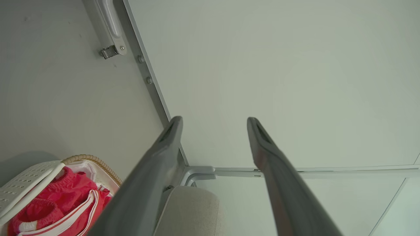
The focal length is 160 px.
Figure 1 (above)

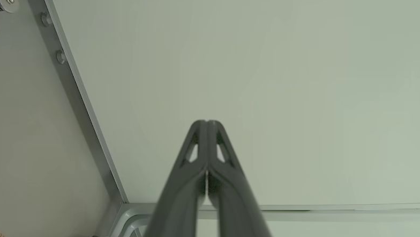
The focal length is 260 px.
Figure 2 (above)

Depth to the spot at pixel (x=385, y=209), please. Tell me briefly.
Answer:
Somewhere near 0.828 m.
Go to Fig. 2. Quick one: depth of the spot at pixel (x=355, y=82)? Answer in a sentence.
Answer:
I'd say 0.597 m.
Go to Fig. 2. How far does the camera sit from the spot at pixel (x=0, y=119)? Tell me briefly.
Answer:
Maybe 0.495 m.
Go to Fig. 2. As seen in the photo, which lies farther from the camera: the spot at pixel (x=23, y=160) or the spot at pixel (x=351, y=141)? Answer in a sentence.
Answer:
The spot at pixel (x=351, y=141) is more distant.
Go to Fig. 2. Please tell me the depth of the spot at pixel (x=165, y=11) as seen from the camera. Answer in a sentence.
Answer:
The camera is 0.546 m from the spot at pixel (x=165, y=11).
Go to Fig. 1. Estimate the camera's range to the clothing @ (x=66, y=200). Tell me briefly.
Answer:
About 0.285 m from the camera.
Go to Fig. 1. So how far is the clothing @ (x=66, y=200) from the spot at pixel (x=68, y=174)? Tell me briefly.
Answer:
~0.061 m
